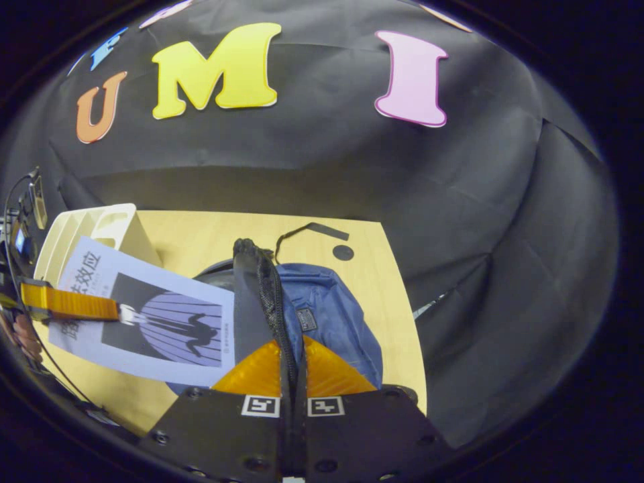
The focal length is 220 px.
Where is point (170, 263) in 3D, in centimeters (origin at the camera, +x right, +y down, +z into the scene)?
(-38.0, 5.4, 46.0)

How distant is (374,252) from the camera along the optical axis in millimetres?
574

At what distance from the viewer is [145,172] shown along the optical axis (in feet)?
1.590

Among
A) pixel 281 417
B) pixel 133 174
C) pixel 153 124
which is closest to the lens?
pixel 281 417

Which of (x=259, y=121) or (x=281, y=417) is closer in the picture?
(x=281, y=417)

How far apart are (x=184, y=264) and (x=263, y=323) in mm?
439

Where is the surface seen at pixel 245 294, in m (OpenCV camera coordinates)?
(-0.060, 0.047, 0.163)

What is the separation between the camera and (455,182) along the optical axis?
0.500 m

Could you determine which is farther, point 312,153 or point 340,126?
point 312,153

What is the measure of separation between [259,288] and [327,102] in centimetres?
44.6

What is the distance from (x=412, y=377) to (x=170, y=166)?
82.5 cm

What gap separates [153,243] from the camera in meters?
0.500

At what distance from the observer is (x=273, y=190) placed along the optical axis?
564 millimetres

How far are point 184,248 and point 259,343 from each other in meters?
0.493

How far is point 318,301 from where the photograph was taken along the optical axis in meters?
0.395

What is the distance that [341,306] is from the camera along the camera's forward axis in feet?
1.272

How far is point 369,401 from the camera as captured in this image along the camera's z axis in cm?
6.3

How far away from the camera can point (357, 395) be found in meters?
0.067

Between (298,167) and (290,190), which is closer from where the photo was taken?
(298,167)

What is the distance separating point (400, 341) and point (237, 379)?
1.294 feet

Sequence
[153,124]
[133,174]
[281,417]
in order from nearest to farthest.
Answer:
[281,417]
[153,124]
[133,174]

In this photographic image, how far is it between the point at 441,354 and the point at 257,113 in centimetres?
113.2

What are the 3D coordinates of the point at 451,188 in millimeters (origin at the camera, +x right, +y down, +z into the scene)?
(356, -170, 512)
